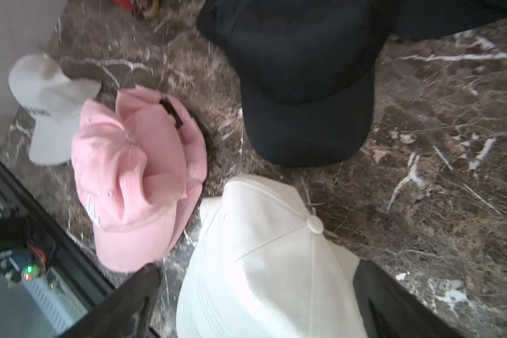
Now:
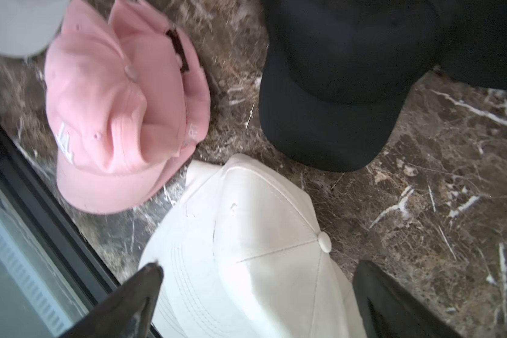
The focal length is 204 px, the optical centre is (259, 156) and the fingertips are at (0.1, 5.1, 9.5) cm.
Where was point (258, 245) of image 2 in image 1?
[247, 243]
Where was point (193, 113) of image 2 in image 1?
[191, 157]
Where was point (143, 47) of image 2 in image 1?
[142, 118]
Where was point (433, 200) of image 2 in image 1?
[444, 159]
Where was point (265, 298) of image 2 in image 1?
[261, 290]
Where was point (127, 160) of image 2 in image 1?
[135, 207]
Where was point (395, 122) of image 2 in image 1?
[373, 98]
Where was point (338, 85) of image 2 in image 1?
[301, 86]
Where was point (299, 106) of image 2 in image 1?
[278, 117]
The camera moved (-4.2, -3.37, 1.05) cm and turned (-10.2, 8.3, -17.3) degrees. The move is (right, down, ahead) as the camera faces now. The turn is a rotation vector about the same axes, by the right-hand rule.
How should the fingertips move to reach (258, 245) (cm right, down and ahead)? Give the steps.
Match in image 1: (247, 243)
Lens distortion: small
Without the rotation = (247, 243) rotated by (10.2, -8.3, 17.3) degrees = (199, 193)
Disparity in x = 199 - 258 = -59 px
Pixels from centre = 199 - 259 = -60 px
Depth = (focal length * move right - pixels from centre * move ahead) / disparity = (204 * (-4.2) - (-60) * 1.05) / (-59) = (-856.8 - (-63)) / (-59) = -793.8 / (-59) = 13.5 cm
Right of the camera ≈ -0.1 cm
Down from the camera ≈ 5.5 cm
Offset = (right, down, depth) - fingertips = (-0.1, 5.5, 13.5) - (0.1, 5.1, 9.5) = (-0.2, 0.4, 4.0) cm
Is that point where the fingertips would close? no
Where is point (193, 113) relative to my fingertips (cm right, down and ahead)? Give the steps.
Match in image 1: (191, 157)
Lens distortion: small
Without the rotation = (191, 157) rotated by (10.2, -8.3, 17.3) degrees = (163, 93)
Disparity in x = 163 - 193 = -30 px
Pixels from centre = 163 - 259 = -96 px
Depth = (focal length * move right - pixels from centre * move ahead) / disparity = (204 * (-4.2) - (-96) * 1.05) / (-30) = (-856.8 - (-100.8)) / (-30) = -756 / (-30) = 25.2 cm
Right of the camera ≈ -8.2 cm
Down from the camera ≈ -5.0 cm
Offset = (right, down, depth) - fingertips = (-8.2, -5.0, 25.2) - (0.1, 5.1, 9.5) = (-8.3, -10.1, 15.7) cm
Is that point where the fingertips would close? no
